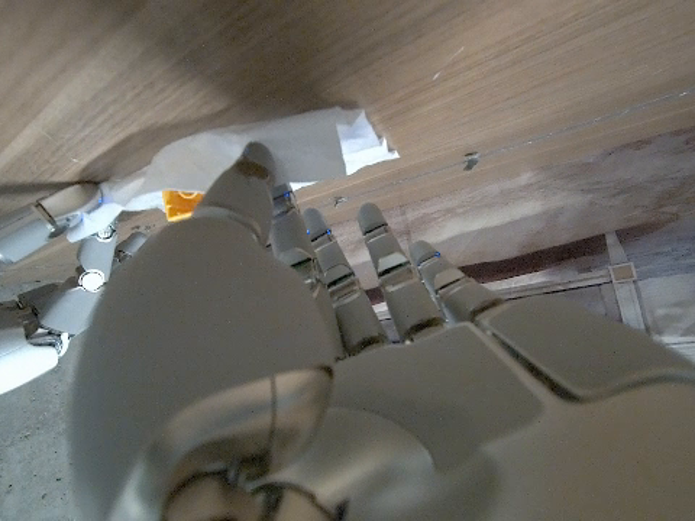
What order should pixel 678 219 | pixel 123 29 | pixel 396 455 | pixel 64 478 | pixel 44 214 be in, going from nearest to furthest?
pixel 396 455 < pixel 123 29 < pixel 44 214 < pixel 678 219 < pixel 64 478

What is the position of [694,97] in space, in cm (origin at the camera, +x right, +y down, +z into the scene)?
(32.4, -14.0, 34.1)

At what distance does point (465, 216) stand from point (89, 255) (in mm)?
593

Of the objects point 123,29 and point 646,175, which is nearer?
point 123,29

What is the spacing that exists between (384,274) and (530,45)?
120 mm

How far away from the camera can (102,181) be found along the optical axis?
0.183 m

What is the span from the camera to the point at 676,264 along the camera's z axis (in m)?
0.501

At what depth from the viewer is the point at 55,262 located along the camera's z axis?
423mm

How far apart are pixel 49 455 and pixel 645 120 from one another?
1062 millimetres

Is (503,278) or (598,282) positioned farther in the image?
(503,278)

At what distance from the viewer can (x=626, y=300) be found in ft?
1.716

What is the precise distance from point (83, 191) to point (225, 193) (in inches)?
5.88

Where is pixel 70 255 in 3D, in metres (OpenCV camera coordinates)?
(-0.368, -0.006, 0.393)

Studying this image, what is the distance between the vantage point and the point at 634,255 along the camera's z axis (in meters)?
0.522

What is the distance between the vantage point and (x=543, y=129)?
0.325 meters

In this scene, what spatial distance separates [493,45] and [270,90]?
0.325 feet

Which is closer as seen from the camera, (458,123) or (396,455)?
(396,455)

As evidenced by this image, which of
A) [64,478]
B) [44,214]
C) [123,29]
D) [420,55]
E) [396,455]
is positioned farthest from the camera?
[64,478]

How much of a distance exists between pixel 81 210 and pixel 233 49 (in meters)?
0.135

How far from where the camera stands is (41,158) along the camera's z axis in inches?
5.59

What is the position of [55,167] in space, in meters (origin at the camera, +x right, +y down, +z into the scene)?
(-0.151, -0.044, 0.154)

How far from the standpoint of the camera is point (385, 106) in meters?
0.183

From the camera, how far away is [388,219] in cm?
70.4
